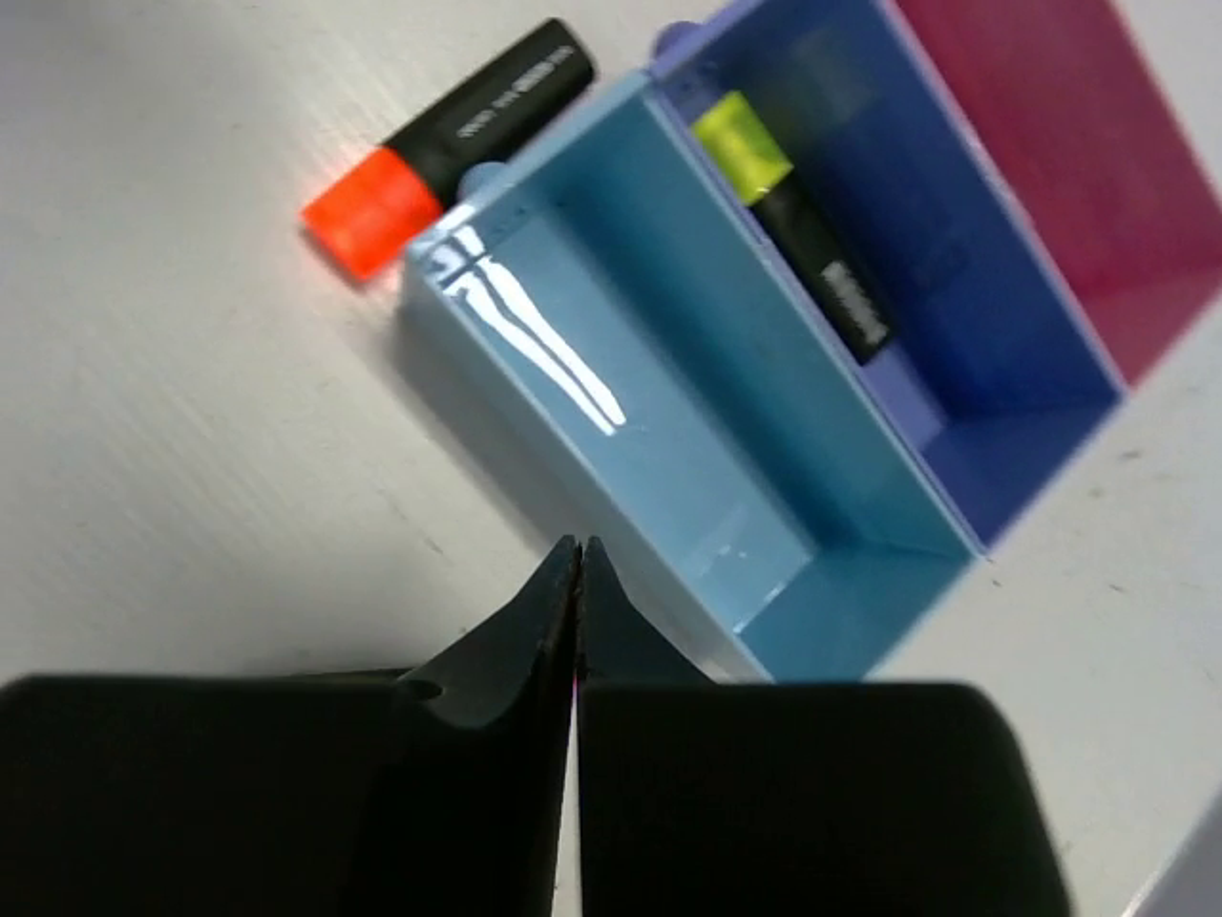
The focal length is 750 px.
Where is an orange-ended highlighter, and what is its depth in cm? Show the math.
Position in the image: (405, 182)
Endpoints: (329, 250), (578, 41)
Span in the image = sqrt((578 - 329)^2 + (250 - 41)^2) = 325 px
True span: about 10.5 cm
Distance from the camera = focal length * true span / span in the image = 750 * 10.5 / 325 = 24.2 cm
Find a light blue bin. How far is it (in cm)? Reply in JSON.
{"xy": [600, 291], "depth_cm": 25.3}
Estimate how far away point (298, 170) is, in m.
0.226
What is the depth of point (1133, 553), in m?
0.337
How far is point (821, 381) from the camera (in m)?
0.214
